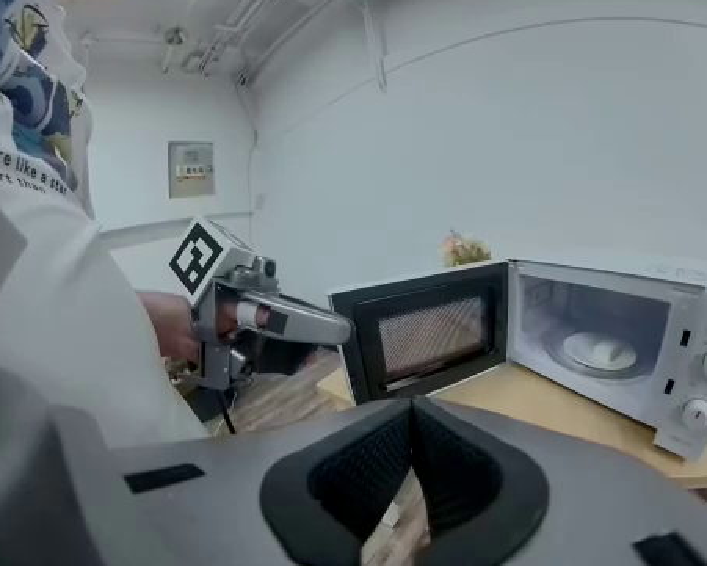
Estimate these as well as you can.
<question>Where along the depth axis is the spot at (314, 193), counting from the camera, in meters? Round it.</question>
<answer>About 1.89 m.</answer>
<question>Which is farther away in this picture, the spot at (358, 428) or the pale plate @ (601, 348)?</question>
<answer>The pale plate @ (601, 348).</answer>
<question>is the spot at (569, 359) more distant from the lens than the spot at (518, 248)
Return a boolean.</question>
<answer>False</answer>
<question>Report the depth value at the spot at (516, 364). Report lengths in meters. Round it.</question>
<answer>About 0.44 m.</answer>
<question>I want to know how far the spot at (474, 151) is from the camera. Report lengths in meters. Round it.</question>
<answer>About 0.98 m.</answer>
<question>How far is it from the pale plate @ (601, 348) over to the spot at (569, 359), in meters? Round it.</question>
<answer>About 0.07 m.</answer>
